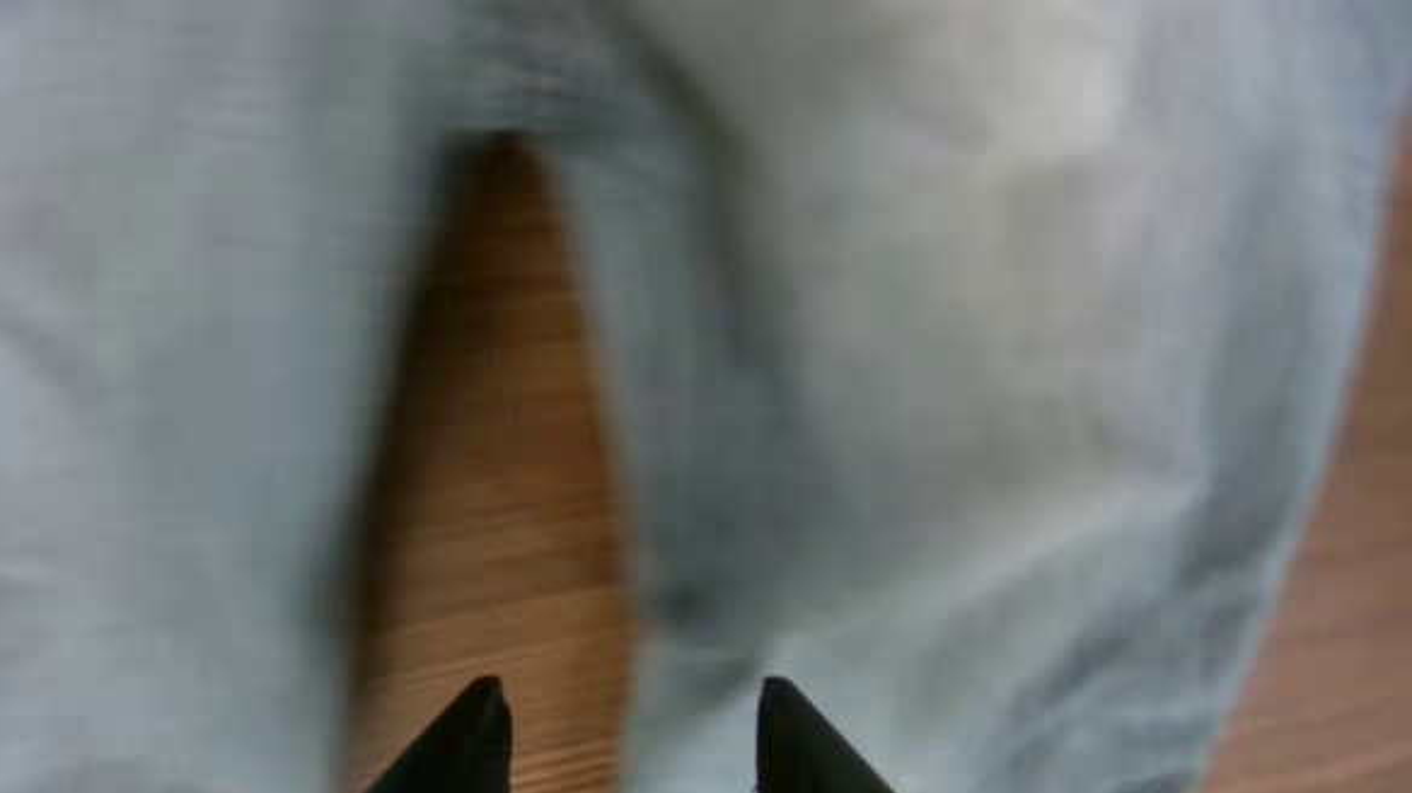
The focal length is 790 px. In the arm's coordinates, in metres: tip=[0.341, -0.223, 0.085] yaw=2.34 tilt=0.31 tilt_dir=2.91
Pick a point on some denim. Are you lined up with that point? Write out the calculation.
Denim: at (980, 228)
Going straight down, the gripper lands at: (530, 467)
Gap right in the picture: about 0.114 m
Gap up in the picture: about 0.054 m
Picture right, in the arm's axes = (cos(yaw), sin(yaw)) = (cos(2.34), sin(2.34)) = (-0.696, 0.718)
Picture up, in the arm's axes = (-sin(yaw), cos(yaw)) = (-0.718, -0.696)
Move = gap right * picture right + gap up * picture up = 0.114 * (-0.696, 0.718) + 0.054 * (-0.718, -0.696) = (-0.118, 0.044) m
New position = tip + move = (0.341, -0.223) + (-0.118, 0.044) = (0.223, -0.179) m
Distance to move = sqrt((-0.118)^2 + 0.044^2) = 0.126 m
Lined up (within 0.02 m)? 0.126 >= 0.02, so no
